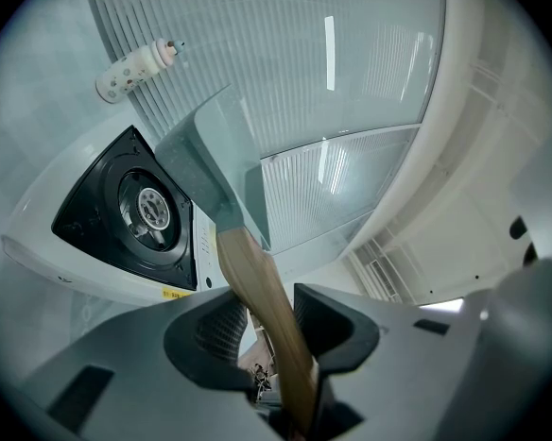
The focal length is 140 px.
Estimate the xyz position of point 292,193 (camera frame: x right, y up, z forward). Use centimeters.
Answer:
(9.7, 16.0, 81.7)

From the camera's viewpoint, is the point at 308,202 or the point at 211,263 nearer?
the point at 211,263

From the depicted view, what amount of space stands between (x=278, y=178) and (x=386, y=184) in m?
1.276

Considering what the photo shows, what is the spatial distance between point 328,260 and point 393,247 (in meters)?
1.477

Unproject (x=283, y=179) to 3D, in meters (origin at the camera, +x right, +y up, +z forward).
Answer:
(0.036, 0.206, 0.702)

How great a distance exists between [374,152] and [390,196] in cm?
106.8

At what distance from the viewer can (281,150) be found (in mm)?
558

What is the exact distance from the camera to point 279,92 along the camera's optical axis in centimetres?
37.0

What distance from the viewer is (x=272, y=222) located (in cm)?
98.7

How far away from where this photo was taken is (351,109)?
48.8 cm

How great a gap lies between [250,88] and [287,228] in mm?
959

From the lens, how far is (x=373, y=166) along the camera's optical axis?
91.7cm

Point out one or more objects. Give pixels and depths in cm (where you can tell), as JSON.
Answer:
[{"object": "burner", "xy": [146, 210]}, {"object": "wooden handle", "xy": [255, 285], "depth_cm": 8.4}]

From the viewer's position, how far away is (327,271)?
3423 millimetres

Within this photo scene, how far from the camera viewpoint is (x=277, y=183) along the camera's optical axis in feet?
2.336

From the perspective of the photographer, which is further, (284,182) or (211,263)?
(284,182)

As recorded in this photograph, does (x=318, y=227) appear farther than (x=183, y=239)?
Yes

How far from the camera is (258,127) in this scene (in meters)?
0.449
